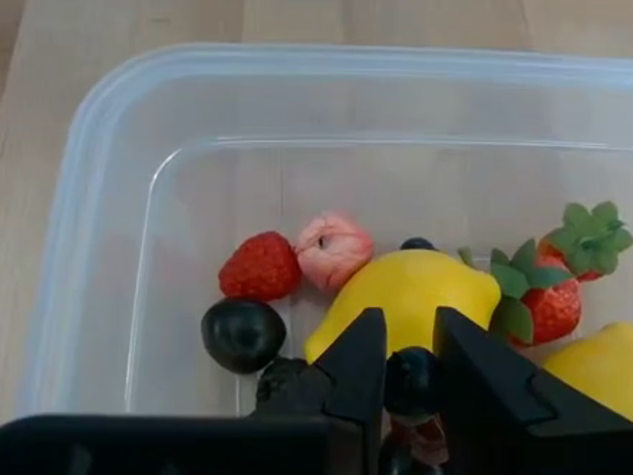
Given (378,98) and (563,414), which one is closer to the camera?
(563,414)

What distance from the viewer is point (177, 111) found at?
0.199 meters

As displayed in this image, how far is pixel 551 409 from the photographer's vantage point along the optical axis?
2.31 inches

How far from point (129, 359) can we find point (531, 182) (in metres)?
0.172

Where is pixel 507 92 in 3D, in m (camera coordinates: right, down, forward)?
(0.089, -0.068, 0.211)

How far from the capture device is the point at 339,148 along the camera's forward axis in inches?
7.71

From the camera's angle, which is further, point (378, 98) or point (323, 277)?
point (378, 98)

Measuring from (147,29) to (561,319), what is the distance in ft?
0.679

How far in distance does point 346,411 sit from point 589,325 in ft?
0.496

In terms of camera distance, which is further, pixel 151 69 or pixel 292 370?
pixel 151 69

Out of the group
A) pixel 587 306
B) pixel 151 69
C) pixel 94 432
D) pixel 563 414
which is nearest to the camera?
pixel 94 432

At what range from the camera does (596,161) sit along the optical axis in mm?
200

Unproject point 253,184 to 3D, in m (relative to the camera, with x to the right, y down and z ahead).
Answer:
(-0.024, -0.021, 0.188)

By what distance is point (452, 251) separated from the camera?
18.1 cm

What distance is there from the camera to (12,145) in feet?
0.623

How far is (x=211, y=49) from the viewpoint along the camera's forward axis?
209 mm

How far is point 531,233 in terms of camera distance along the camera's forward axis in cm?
18.4

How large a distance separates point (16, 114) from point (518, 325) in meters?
0.205

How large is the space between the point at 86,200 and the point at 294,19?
122 millimetres

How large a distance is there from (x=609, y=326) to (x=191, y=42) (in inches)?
7.97

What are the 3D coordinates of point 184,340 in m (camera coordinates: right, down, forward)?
(-0.045, 0.036, 0.165)

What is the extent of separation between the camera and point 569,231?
0.158 meters

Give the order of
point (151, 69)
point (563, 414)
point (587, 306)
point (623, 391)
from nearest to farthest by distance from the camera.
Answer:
point (563, 414) → point (623, 391) → point (587, 306) → point (151, 69)
